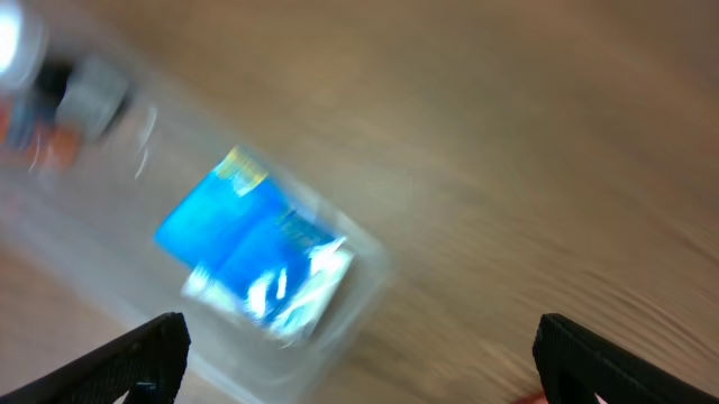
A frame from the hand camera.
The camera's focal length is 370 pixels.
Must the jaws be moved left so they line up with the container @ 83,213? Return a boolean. true
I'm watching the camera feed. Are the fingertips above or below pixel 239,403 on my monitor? above
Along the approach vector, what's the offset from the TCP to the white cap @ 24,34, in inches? approximately 8.1 in
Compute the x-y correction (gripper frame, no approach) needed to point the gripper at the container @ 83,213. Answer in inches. left: 10.2 in and down: 3.2 in
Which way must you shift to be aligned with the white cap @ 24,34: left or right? left
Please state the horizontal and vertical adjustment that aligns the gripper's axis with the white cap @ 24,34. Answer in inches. left: 9.2 in and up: 2.8 in
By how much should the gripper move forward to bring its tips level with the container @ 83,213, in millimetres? approximately 231 mm
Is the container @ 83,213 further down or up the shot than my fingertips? up
